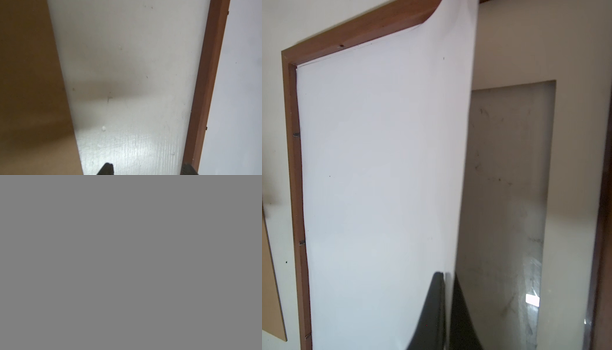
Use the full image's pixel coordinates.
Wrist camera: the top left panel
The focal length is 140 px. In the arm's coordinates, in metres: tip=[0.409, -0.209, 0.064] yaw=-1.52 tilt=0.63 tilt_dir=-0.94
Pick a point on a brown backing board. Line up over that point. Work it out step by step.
Brown backing board: pixel (4, 76)
Going straight down, the gripper lands at: (121, 142)
Offset right in the picture: about -0.075 m
Offset up in the picture: about 0.060 m
Picture right, in the arm's axes = (cos(yaw), sin(yaw)) = (cos(-1.52), sin(-1.52)) = (0.051, -0.999)
Picture up, in the arm's axes = (-sin(yaw), cos(yaw)) = (0.999, 0.051)
Move = offset right * picture right + offset up * picture up = -0.075 * (0.051, -0.999) + 0.060 * (0.999, 0.051) = (0.056, 0.078) m
Goal = tip + move = (0.409, -0.209) + (0.056, 0.078) = (0.465, -0.131) m
Distance to move = sqrt(0.056^2 + 0.078^2) = 0.096 m
Lined up already (within 0.02 m)? 0.096 >= 0.02, so no
